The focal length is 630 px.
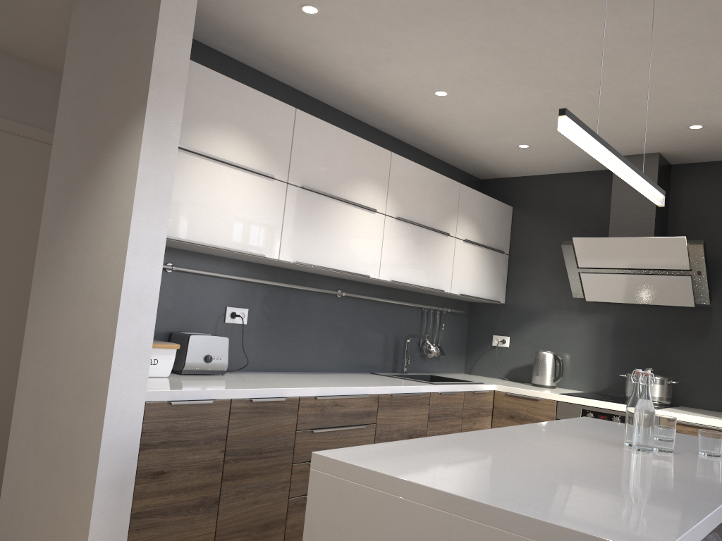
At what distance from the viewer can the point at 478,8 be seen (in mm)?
2546

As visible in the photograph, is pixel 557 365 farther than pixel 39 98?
Yes

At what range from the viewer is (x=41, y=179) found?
373 cm

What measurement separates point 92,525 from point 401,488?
4.43 ft

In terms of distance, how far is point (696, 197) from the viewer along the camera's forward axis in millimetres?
4234

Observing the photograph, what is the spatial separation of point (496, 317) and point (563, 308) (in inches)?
22.0

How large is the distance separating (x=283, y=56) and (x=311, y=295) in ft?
4.56

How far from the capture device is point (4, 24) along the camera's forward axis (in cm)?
318

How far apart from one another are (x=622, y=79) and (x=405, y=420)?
2.12 m

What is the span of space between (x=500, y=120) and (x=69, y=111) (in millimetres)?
2419

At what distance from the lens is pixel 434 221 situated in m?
4.23

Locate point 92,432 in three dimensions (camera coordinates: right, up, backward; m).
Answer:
(-0.95, -0.58, -2.22)

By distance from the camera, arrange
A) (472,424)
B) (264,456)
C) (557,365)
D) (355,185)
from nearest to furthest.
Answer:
(264,456)
(355,185)
(472,424)
(557,365)

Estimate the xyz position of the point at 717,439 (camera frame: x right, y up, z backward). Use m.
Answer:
(1.21, -0.57, -2.12)

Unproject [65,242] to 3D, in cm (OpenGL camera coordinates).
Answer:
(-121, 11, -255)

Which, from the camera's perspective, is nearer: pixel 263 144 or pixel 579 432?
pixel 579 432

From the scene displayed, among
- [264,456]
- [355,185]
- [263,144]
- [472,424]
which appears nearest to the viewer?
[264,456]

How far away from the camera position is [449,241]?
4382 mm

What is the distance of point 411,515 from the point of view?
1.34 metres

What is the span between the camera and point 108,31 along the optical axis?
2.55 m

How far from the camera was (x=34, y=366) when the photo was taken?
8.48 feet

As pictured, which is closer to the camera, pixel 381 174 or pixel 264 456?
pixel 264 456

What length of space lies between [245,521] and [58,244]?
141 centimetres
